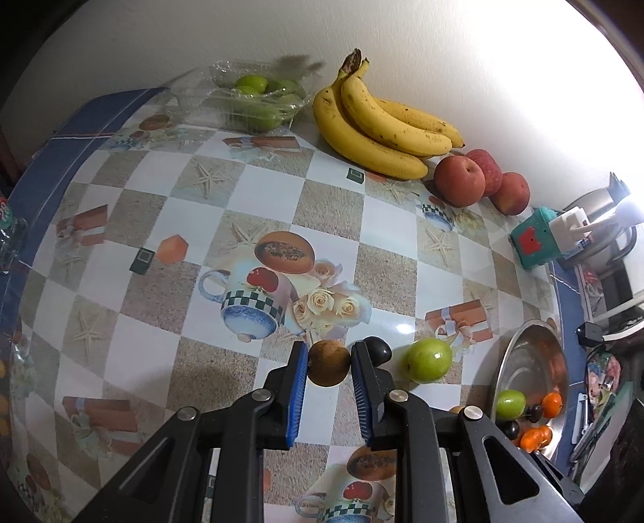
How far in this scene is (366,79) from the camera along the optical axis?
27.4 centimetres

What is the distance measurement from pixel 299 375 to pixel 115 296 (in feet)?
0.629

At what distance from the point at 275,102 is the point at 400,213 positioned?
200 mm

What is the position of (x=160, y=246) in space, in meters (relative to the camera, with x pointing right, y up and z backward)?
(-0.151, 0.034, -0.187)

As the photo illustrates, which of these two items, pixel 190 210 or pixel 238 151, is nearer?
pixel 190 210

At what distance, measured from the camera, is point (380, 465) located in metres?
0.169

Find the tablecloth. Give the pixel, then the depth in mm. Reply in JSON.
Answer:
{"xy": [257, 193], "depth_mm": 229}

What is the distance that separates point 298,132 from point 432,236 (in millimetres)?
219

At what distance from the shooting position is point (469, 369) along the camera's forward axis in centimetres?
22.2

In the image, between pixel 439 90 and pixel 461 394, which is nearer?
pixel 461 394

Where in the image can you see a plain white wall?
(161, 36)

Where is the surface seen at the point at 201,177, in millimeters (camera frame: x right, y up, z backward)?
(-131, 112, -219)

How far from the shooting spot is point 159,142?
0.730 feet

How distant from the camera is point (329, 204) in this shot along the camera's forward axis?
24.4cm

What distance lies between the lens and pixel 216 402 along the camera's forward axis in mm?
160

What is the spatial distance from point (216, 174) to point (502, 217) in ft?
1.463

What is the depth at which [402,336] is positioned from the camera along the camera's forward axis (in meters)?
0.217

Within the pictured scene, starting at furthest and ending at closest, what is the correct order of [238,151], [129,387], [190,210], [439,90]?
[439,90] → [238,151] → [190,210] → [129,387]

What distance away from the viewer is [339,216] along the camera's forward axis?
0.794 feet

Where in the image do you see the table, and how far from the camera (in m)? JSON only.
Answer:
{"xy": [329, 209], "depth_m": 0.242}
